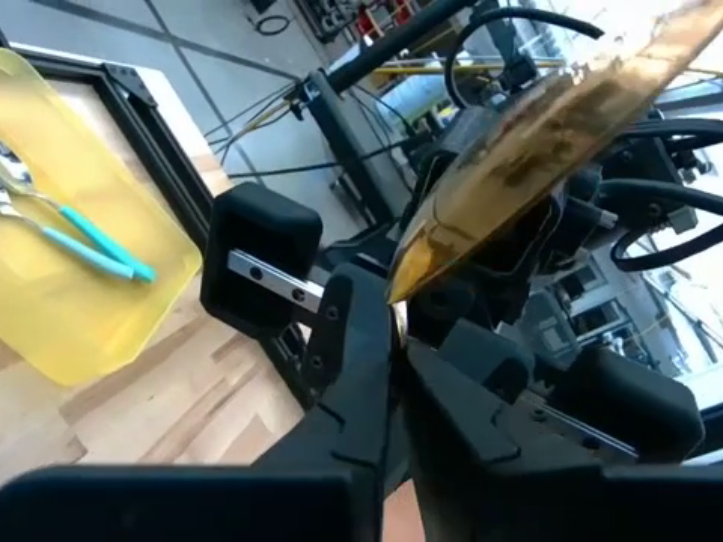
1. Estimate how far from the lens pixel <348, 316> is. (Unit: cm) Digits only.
16.7
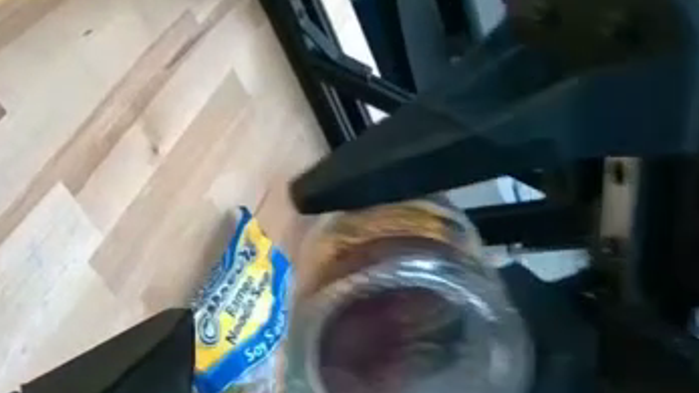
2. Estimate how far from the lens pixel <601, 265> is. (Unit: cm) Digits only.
16.9
